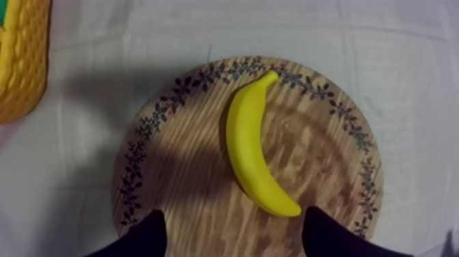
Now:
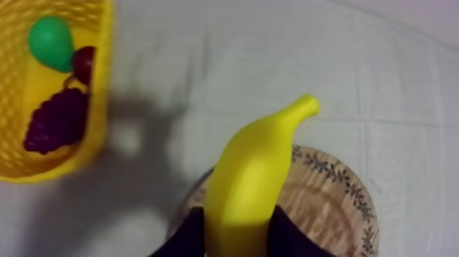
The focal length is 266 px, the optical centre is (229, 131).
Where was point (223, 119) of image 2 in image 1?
[165, 38]
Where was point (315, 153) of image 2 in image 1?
[284, 64]
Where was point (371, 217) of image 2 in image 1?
[369, 146]
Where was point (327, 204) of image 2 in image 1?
[307, 128]
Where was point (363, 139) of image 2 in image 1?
[349, 48]
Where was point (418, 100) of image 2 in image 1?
[416, 7]
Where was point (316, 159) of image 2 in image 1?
[285, 72]
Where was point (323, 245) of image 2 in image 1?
[307, 182]
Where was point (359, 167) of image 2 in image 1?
[347, 81]
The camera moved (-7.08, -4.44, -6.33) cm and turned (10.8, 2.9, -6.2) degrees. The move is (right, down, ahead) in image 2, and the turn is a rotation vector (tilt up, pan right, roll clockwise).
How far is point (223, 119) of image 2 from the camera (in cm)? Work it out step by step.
In image 1: (165, 38)
Lens distortion: too large to triangulate
Estimated depth ~ 36.1 cm
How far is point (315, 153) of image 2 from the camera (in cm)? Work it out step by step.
In image 1: (284, 64)
Lens distortion: too large to triangulate
Estimated depth ~ 35.5 cm
